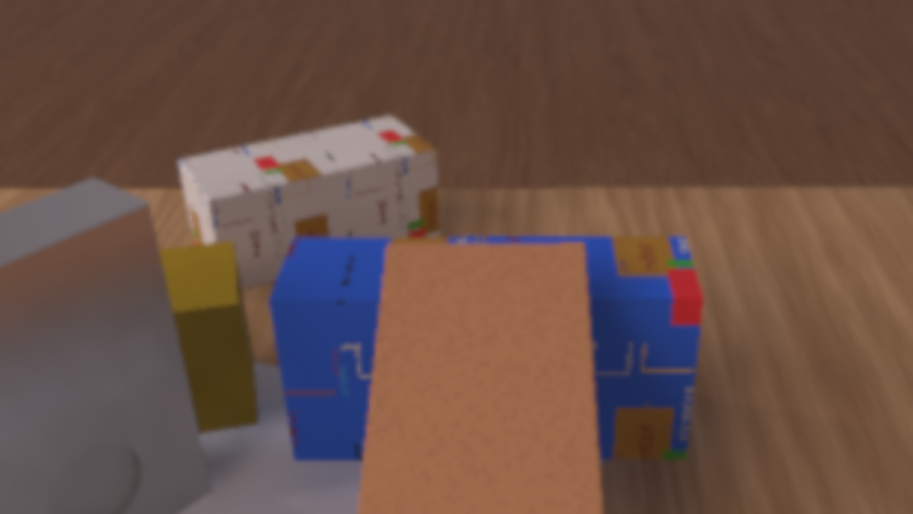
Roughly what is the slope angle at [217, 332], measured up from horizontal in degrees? 90 degrees
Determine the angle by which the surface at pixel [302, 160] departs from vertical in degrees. 89 degrees
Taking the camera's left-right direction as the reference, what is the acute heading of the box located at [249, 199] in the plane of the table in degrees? 27 degrees
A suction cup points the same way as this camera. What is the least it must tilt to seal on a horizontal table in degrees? 61 degrees
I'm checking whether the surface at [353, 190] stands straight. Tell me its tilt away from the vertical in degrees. 0 degrees
